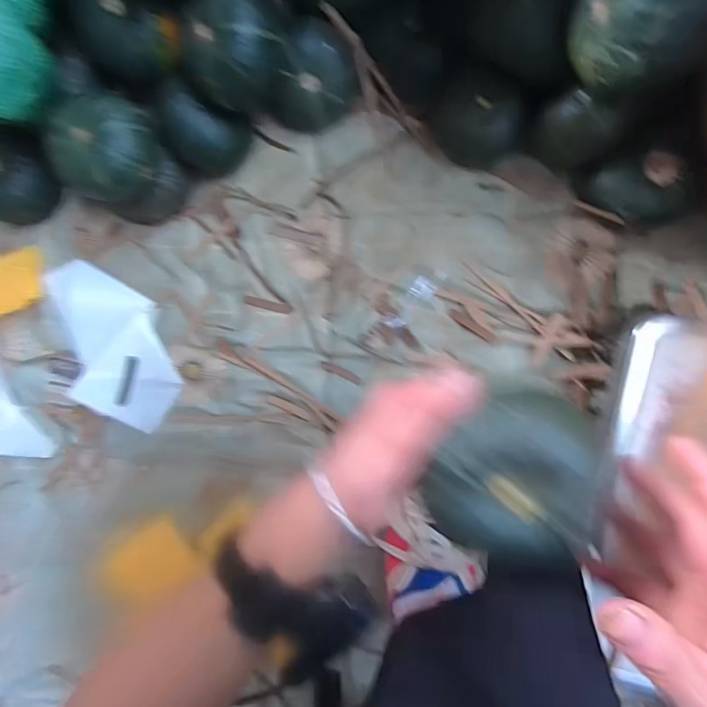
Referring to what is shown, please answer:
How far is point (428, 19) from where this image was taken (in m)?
0.41

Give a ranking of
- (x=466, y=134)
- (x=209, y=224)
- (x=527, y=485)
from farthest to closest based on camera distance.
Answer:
(x=209, y=224)
(x=466, y=134)
(x=527, y=485)

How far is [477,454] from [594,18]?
1.052 ft

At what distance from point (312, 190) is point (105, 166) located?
20.7cm

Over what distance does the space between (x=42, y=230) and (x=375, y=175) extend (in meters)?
0.41

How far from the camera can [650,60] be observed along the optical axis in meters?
0.29

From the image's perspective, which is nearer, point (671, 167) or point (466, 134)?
point (671, 167)

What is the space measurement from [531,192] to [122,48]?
430 mm

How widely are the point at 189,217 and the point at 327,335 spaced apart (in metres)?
0.22

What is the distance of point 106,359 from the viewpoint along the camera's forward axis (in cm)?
49.1

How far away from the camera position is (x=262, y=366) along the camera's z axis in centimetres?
49.1

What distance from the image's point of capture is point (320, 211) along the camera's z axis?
1.607 ft

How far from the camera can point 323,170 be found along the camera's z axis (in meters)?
0.48

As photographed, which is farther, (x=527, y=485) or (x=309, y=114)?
(x=309, y=114)

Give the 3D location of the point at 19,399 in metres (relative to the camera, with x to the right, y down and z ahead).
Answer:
(-0.419, 0.058, 0.535)

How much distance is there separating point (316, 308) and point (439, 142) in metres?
0.22

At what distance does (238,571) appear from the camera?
0.863ft

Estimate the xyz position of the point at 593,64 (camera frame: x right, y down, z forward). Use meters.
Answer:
(0.180, -0.216, 0.319)

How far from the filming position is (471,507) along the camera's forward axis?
0.23 metres

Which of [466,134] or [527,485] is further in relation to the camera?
[466,134]

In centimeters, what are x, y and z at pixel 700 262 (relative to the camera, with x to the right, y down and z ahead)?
(35.0, -9.2, 43.1)

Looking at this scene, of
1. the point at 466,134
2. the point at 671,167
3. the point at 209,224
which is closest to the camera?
the point at 671,167

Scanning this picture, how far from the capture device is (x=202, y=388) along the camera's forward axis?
0.50 metres
